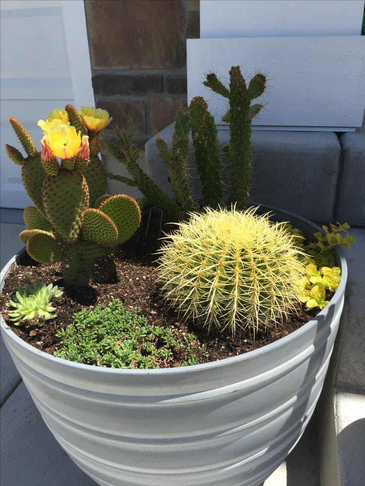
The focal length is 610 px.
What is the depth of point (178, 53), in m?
1.402
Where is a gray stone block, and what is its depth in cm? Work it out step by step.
Location: (274, 170)
Endpoints: (147, 156), (337, 176)
Size in pixels = √((337 - 147)² + (176 - 156)²) = 191 px
Physical size ≈ 36.2 cm
Distance from the camera = focal length · physical size / size in pixels = 610 · 36.2 / 191 = 115.6 cm
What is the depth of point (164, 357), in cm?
82.2
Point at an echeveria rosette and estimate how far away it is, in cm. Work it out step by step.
Location: (33, 303)
Endpoints: (9, 316), (59, 290)
Size in pixels = √((59 - 9)² + (316 - 290)²) = 56 px
Physical size ≈ 8.3 cm
Distance from the camera = focal length · physical size / size in pixels = 610 · 8.3 / 56 = 90.4 cm
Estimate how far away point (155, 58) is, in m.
1.420
